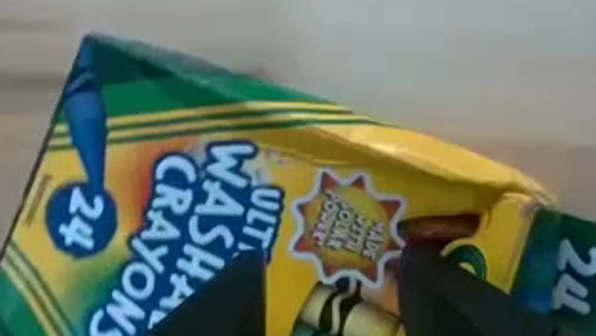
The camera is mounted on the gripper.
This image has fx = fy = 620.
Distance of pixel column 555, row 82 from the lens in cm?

11.6 centimeters

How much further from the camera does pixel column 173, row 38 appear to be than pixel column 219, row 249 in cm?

4.0 centimeters

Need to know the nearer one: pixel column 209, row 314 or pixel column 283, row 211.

Pixel column 209, row 314

